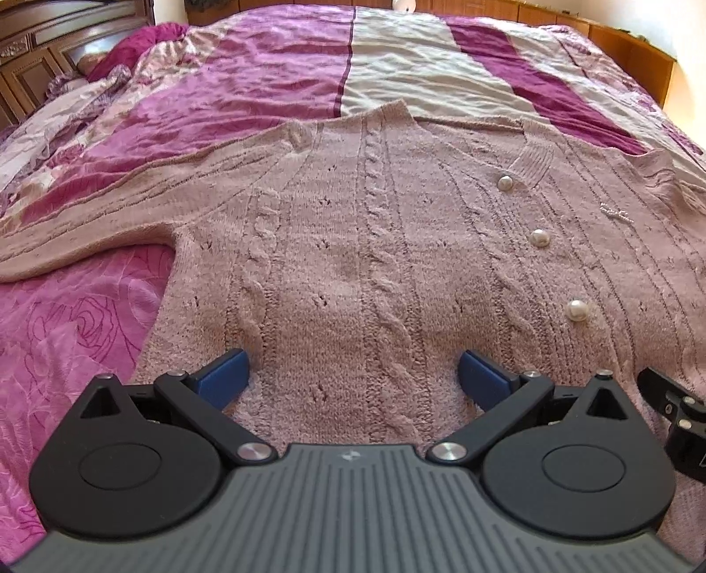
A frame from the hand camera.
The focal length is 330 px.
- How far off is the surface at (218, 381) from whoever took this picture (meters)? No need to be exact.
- 0.11 meters
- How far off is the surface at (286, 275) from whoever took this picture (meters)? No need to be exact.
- 0.18 meters
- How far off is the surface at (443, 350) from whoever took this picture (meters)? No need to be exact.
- 0.15 meters
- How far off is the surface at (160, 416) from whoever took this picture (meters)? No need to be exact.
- 0.08 meters
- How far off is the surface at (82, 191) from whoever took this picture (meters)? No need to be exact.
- 0.30 meters
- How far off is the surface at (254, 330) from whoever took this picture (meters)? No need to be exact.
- 0.16 meters
